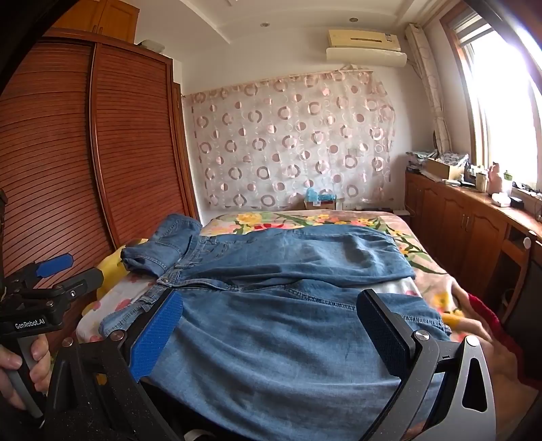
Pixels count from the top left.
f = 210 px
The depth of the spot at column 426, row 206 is 1.42 metres.
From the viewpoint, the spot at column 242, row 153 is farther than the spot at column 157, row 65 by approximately 0.91 metres.
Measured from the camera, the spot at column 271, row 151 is 1.85 metres away.
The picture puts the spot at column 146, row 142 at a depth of 1.07 metres.
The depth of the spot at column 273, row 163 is 1.90 metres.
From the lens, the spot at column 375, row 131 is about 1.62 metres away.
